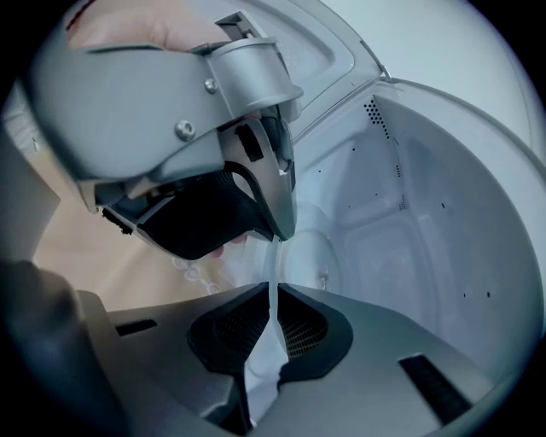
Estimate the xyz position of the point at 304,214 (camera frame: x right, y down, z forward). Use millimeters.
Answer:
(57, -8, 231)

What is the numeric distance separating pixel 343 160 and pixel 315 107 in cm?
9.5

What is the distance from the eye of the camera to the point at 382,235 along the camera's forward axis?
0.24 m

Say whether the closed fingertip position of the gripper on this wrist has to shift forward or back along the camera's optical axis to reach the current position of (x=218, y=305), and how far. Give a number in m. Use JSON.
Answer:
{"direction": "back", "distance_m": 0.053}

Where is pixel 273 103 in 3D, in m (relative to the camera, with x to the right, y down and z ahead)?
(0.000, -0.048, 0.044)

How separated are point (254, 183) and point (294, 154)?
10.0 centimetres

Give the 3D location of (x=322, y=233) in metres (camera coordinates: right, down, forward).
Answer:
(0.099, 0.029, 0.254)

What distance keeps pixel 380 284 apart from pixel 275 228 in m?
0.27

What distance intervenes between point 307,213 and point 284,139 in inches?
6.35

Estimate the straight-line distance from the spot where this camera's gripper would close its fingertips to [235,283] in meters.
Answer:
0.07

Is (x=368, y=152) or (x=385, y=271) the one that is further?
(x=385, y=271)

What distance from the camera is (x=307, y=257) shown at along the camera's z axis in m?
0.20

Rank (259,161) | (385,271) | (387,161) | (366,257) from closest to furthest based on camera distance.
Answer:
(259,161) → (387,161) → (385,271) → (366,257)

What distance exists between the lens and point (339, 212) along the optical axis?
0.917ft

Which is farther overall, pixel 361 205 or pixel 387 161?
pixel 361 205

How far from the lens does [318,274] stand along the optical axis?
8.04 inches

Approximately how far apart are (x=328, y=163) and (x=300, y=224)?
11.0 cm

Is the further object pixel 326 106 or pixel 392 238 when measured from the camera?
pixel 392 238

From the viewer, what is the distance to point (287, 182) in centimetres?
9.6

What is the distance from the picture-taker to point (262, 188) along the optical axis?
9.8cm

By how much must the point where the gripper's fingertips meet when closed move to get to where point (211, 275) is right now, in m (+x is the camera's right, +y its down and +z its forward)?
(-0.065, 0.012, 0.028)

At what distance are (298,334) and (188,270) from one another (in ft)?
0.40

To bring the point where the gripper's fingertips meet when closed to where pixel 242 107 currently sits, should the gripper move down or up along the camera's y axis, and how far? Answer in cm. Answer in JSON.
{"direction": "up", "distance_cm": 10.0}

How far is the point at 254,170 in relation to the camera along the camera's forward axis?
90 mm

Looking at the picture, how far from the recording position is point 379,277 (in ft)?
0.71

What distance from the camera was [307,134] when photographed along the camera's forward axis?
0.467 feet

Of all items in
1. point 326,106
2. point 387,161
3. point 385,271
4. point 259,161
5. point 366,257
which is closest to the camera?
point 259,161
